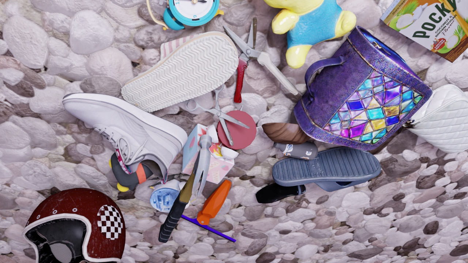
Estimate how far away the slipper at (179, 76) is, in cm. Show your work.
Edges: (133, 104), (230, 39)
Actual size across the view ≈ 22.9 cm
Apparent size = √((230 − 133)² + (104 − 39)²) = 117 px
Focal length ≈ 340 px
Depth = focal length × actual size ÷ apparent size = 340 × 22.9 ÷ 117 = 66.5 cm
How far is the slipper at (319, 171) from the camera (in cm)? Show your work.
Edges: (274, 182), (378, 160)
Actual size across the view ≈ 27.0 cm
Apparent size = √((378 − 274)² + (182 − 160)²) = 106 px
Depth = focal length × actual size ÷ apparent size = 340 × 27.0 ÷ 106 = 86.6 cm
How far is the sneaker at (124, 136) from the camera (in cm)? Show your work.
Edges: (62, 99), (177, 154)
Actual size across the view ≈ 26.1 cm
Apparent size = √((177 − 62)² + (154 − 99)²) = 127 px
Depth = focal length × actual size ÷ apparent size = 340 × 26.1 ÷ 127 = 69.9 cm
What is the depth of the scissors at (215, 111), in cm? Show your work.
Edges: (190, 99), (244, 147)
Actual size across the view ≈ 15.0 cm
Apparent size = √((244 − 190)² + (147 − 99)²) = 72 px
Depth = focal length × actual size ÷ apparent size = 340 × 15.0 ÷ 72 = 70.8 cm
